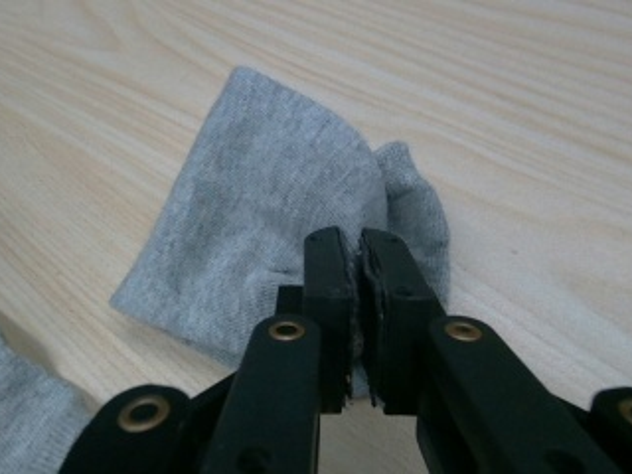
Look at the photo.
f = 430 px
(1) Compute the depth of the surface at [79, 253] in camera coordinates. Round it.
Solution: 0.14 m
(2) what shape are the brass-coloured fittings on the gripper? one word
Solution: Round
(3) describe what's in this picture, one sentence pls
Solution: A black two-fingered gripper is pinching a piece of grey knit fabric on a light wood-grain surface, with more grey fabric at the lower left.
(4) the surface at [76, 127] vs the spot at [271, 228], which is further away
Solution: the surface at [76, 127]
(5) closest to cam between the surface at [364, 182] and the surface at [494, 42]?
Solution: the surface at [364, 182]
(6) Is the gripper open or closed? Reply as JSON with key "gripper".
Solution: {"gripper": "closed"}
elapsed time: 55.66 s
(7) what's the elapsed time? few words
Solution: 55.66 s elapsed
